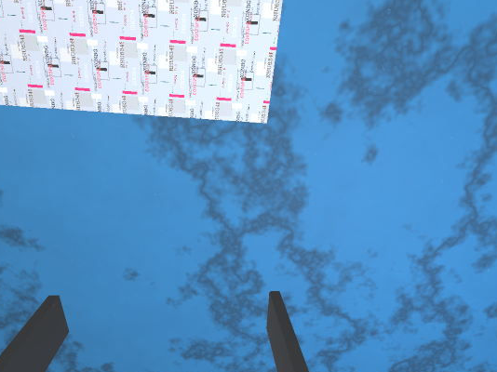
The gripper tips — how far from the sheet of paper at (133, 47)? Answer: 11.0 inches
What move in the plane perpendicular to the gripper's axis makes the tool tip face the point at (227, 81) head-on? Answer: 1.3 inches to the right, 3.1 inches up
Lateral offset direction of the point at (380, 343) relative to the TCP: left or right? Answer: Right
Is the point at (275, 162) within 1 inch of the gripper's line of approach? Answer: No
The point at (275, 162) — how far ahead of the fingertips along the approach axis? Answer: 9.4 inches
